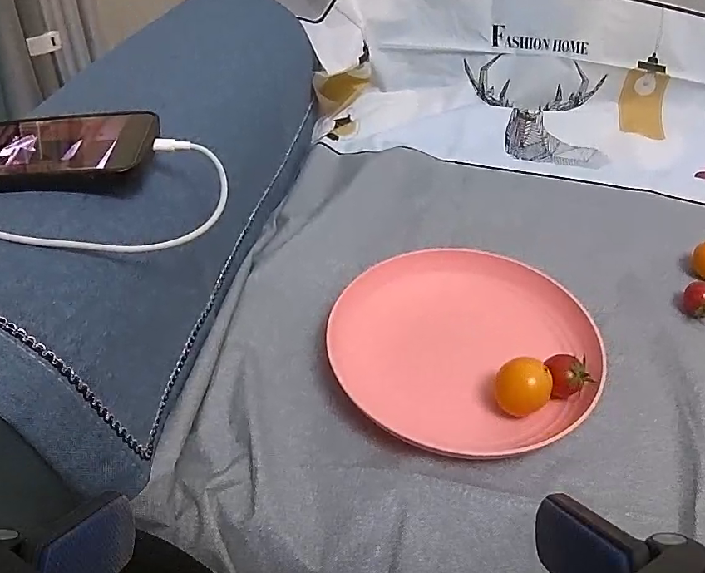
> Estimate how far from the lens pixel column 474, row 193 is. Answer in cm.
Close to 61.0 cm.
> Estimate how far from the lens pixel column 231, row 514 is. Answer in cm.
Close to 33.7 cm.
> Estimate how far from the lens pixel column 22, row 229 is. Answer in cm.
Close to 30.7 cm.
> Estimate how far from the lens pixel column 401, row 70 is. Answer in cm.
Close to 75.2 cm.
